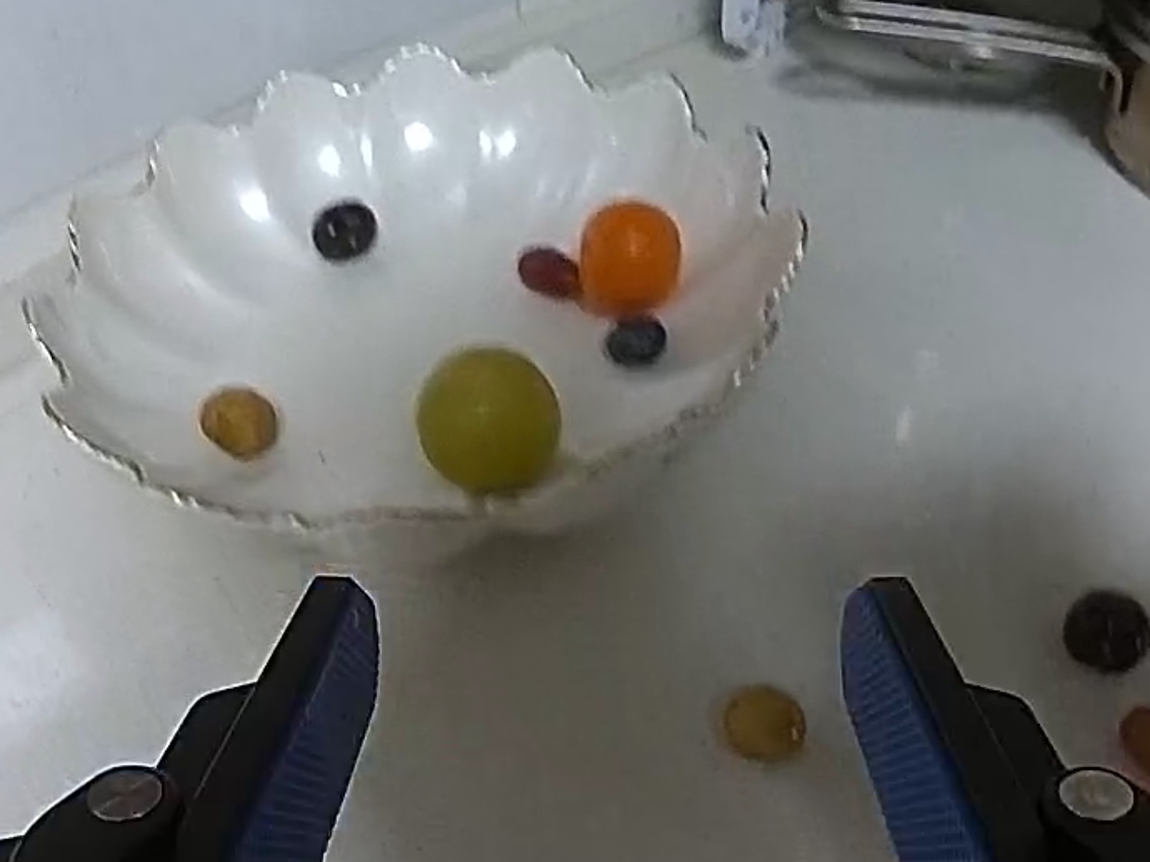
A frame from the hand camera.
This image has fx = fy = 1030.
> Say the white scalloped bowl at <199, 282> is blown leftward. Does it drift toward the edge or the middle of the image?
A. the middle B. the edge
B. the edge
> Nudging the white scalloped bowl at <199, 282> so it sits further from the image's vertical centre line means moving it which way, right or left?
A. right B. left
B. left
